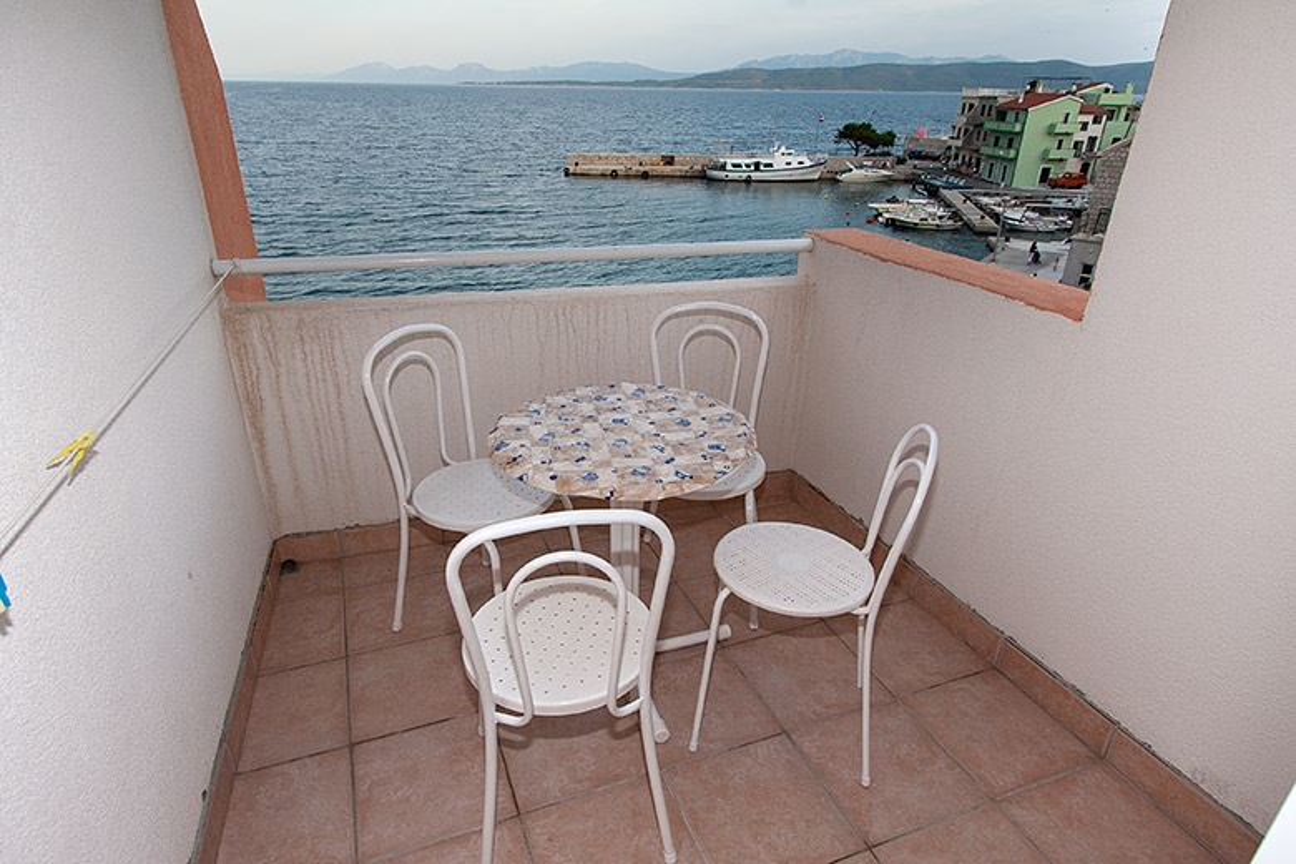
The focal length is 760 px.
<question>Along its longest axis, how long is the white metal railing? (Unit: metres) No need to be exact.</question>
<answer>2.0</answer>
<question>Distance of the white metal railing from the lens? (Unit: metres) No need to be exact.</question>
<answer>2.5</answer>
